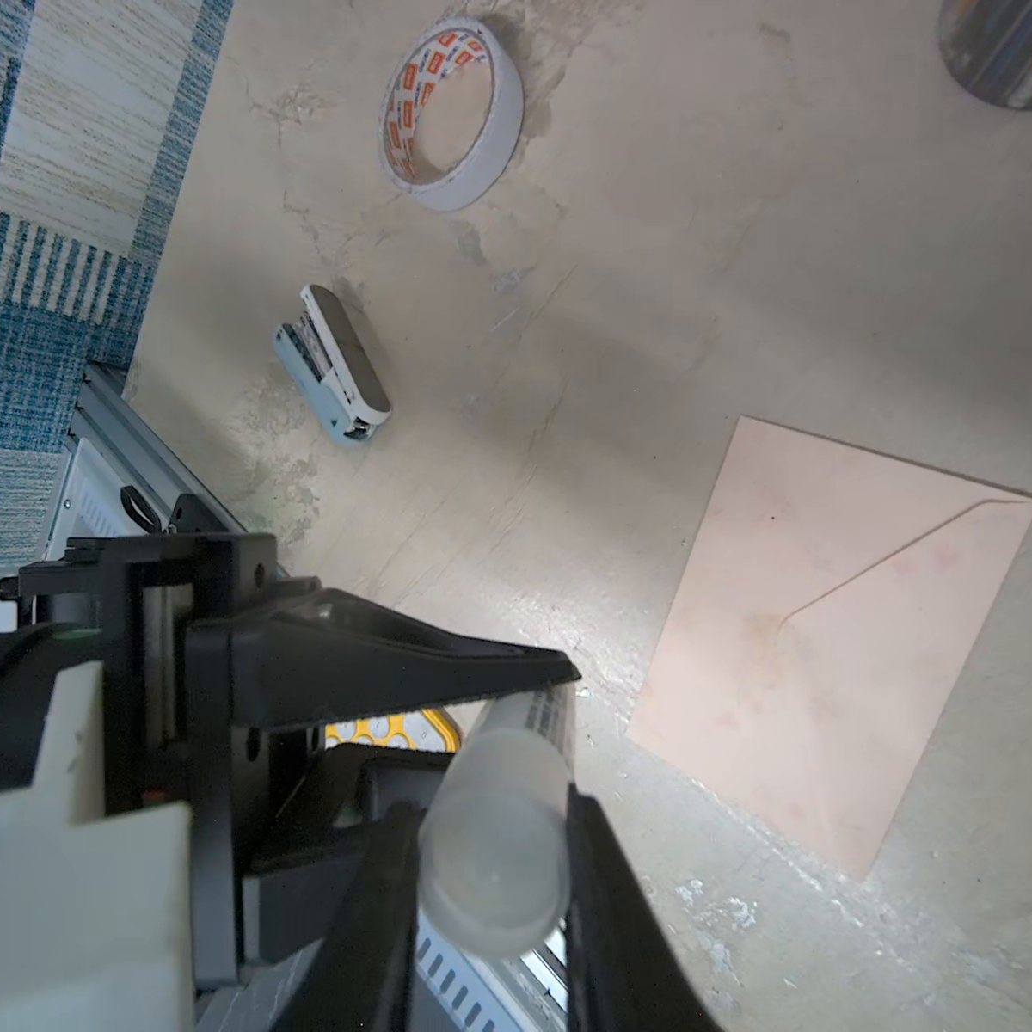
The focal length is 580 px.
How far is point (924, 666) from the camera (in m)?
0.24
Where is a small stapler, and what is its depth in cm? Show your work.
Pixel: (333, 375)
Edges: (302, 313), (365, 440)
Span in the image = sqrt((365 - 302)^2 + (440 - 313)^2) = 142 px
True span ≈ 9.3 cm
Depth = focal length * true span / span in the image = 580 * 9.3 / 142 = 38.0 cm
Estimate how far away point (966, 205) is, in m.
0.23
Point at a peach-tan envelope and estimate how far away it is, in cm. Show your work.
Pixel: (838, 652)
Edges: (735, 805), (890, 458)
Span in the image = sqrt((890 - 735)^2 + (805 - 458)^2) = 380 px
True span ≈ 16.2 cm
Depth = focal length * true span / span in the image = 580 * 16.2 / 380 = 24.7 cm
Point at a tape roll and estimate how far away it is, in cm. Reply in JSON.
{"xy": [451, 117], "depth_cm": 35.7}
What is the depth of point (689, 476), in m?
0.29
